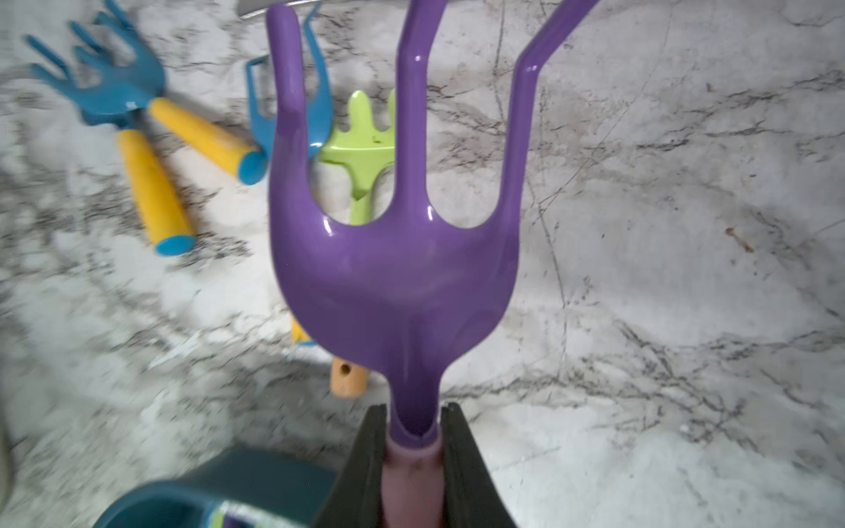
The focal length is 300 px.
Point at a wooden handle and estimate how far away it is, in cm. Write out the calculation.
Pixel: (347, 375)
Endpoints: (331, 376), (367, 382)
Apparent size = sqrt((367 - 331)^2 + (382 - 376)^2) = 36 px
True size: about 2.2 cm
Depth = focal length * true size / apparent size = 300 * 2.2 / 36 = 18.3 cm
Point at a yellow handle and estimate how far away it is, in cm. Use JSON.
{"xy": [168, 229], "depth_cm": 21.3}
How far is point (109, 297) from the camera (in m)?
0.237
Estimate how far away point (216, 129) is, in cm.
22.1
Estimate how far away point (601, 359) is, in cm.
18.5
